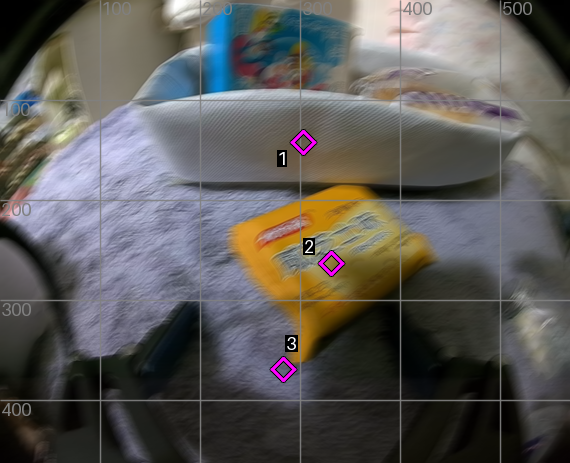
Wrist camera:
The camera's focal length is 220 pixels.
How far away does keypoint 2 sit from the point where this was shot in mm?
Maybe 102 millimeters.
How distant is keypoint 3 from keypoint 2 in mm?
Best guess: 55 millimeters.
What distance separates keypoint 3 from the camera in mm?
About 90 millimeters from the camera.
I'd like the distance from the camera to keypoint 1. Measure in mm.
Keypoint 1 sits about 101 millimeters away.
